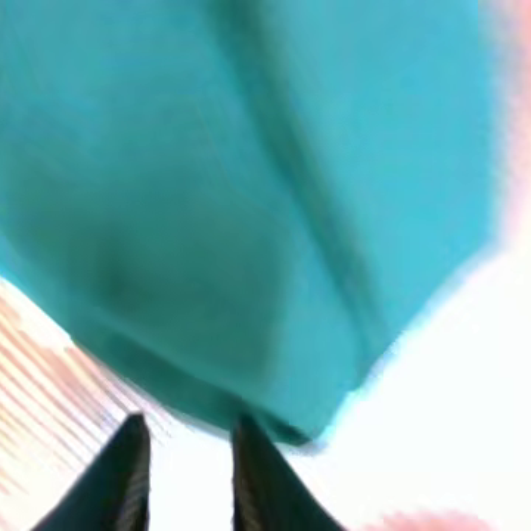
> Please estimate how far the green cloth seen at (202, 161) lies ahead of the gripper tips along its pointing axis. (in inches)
5.7 in
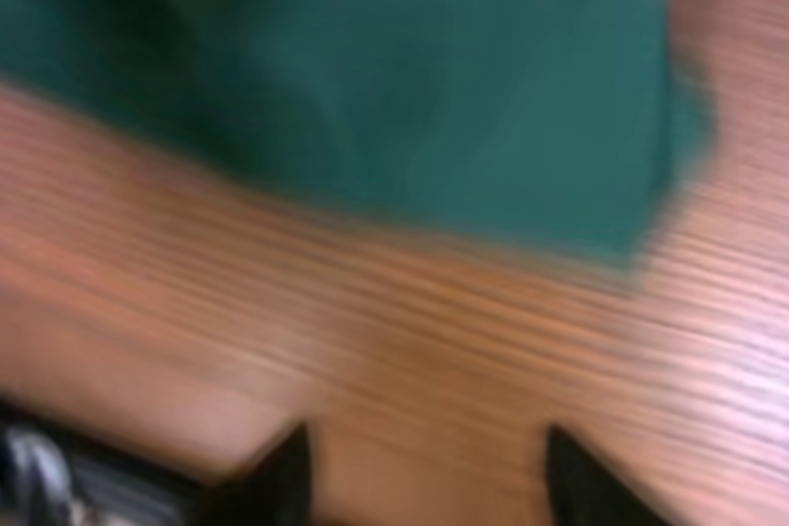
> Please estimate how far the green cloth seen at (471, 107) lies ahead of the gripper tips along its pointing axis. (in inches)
3.1 in
